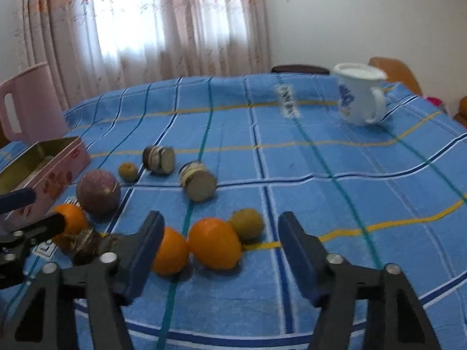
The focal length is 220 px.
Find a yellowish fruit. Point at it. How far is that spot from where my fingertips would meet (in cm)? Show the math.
Where the fingertips would meet: at (221, 218), depth ≈ 12.9 cm
Yellowish fruit: at (247, 223), depth ≈ 15.4 cm
Ahead = object depth - fingertip depth = 15.4 - 12.9 = 2.5 cm
Right of the fingertips ≈ 2.0 cm
Down from the fingertips ≈ 1.1 cm
Straight-line distance = √(ahead² + right² + down²) = √(2.5² + 2.0² + 1.1²) = 3.4 cm
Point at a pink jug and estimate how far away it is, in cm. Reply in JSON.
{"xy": [42, 121], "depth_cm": 40.7}
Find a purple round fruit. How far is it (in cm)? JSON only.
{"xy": [98, 186], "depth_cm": 18.6}
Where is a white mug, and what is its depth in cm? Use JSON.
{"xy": [362, 99], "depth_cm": 29.1}
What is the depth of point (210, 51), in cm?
165.4
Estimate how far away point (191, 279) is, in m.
0.14
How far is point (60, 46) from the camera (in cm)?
78.4
